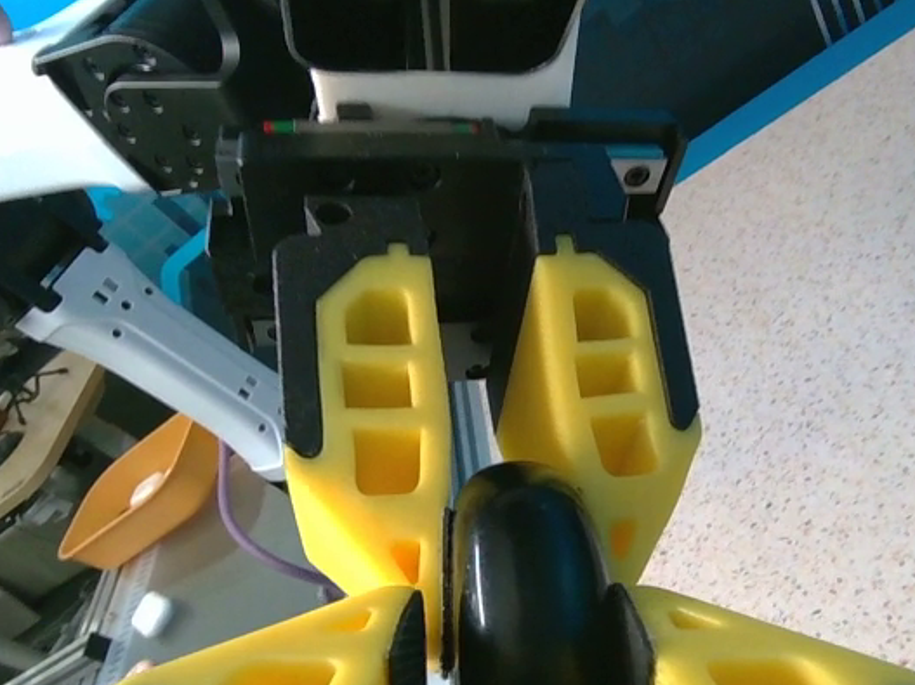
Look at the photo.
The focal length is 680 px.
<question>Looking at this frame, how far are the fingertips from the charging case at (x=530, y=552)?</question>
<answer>About 1.5 cm.</answer>
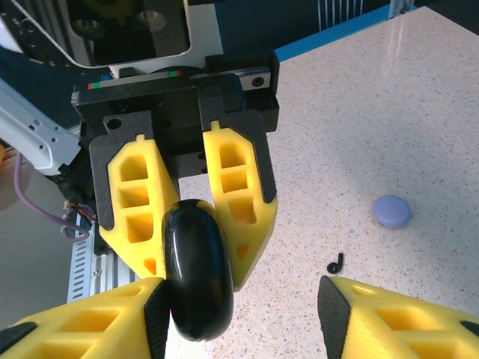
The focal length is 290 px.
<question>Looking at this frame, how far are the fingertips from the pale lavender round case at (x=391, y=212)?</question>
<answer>About 36.5 cm.</answer>
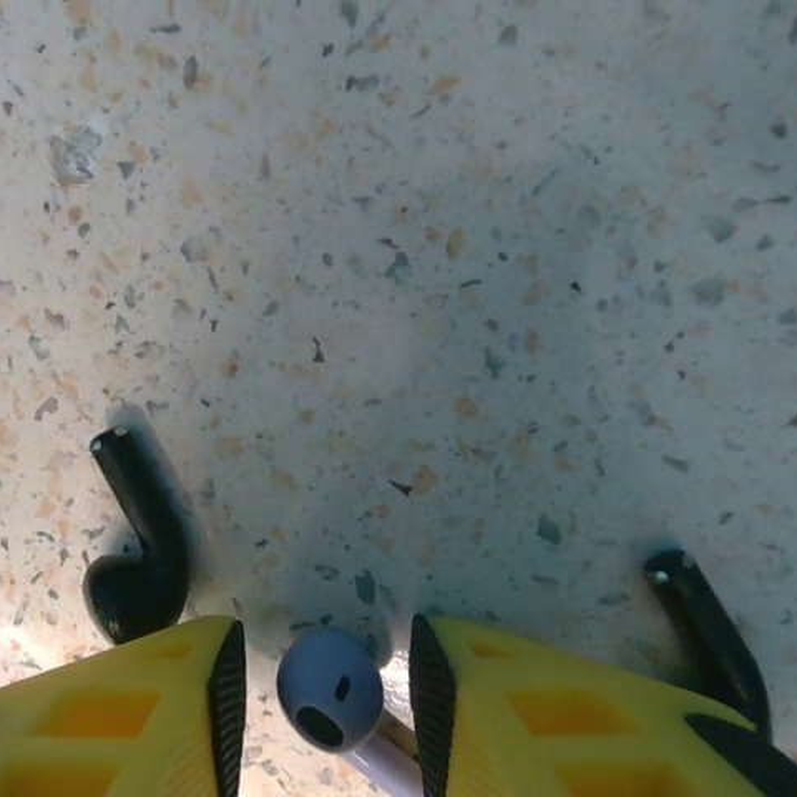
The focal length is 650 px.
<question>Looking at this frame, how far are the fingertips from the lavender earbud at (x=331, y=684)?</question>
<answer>About 0.8 cm.</answer>
